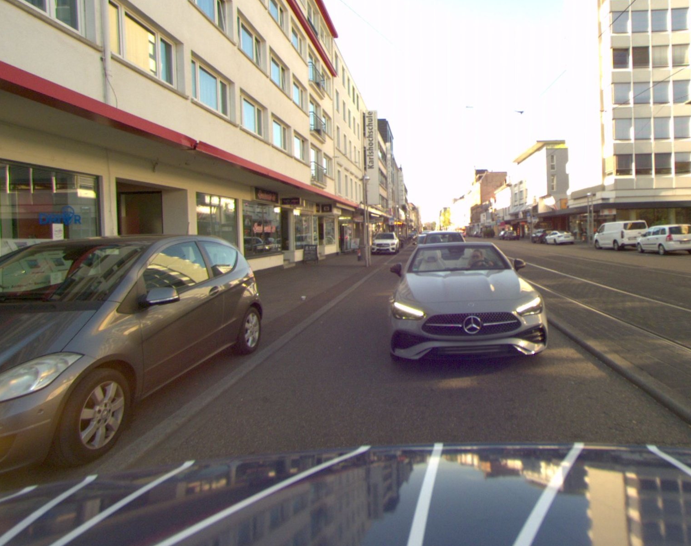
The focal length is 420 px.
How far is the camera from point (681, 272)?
40.9 ft

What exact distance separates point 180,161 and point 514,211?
69.0 m

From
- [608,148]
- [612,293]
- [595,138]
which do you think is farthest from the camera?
[595,138]

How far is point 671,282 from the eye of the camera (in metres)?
9.75

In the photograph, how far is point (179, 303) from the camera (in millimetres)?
4645

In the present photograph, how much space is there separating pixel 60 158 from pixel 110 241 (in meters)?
1.80

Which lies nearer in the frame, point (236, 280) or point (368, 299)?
point (236, 280)

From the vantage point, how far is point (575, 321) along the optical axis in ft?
20.9

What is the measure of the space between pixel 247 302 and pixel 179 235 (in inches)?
288

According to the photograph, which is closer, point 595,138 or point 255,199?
point 255,199

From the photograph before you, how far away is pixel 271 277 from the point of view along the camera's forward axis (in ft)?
55.9

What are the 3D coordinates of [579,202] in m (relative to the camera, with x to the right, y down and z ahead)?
(25.73, -7.58, 40.64)

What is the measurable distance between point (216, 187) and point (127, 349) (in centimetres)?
1073

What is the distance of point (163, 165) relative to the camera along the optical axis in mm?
10750

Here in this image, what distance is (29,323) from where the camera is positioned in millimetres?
3676

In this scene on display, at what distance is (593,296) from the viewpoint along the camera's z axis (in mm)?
8652

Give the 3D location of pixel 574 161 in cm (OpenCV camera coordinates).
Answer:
(2544, -1230, 4091)

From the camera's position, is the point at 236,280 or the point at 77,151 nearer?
the point at 236,280

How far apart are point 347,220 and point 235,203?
24.9 metres

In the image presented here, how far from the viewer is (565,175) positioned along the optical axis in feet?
167

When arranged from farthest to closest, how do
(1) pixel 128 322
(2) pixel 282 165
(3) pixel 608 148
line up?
(3) pixel 608 148 → (2) pixel 282 165 → (1) pixel 128 322

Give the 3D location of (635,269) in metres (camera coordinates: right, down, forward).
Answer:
(10.41, -0.04, 13.09)

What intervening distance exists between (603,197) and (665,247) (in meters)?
15.0
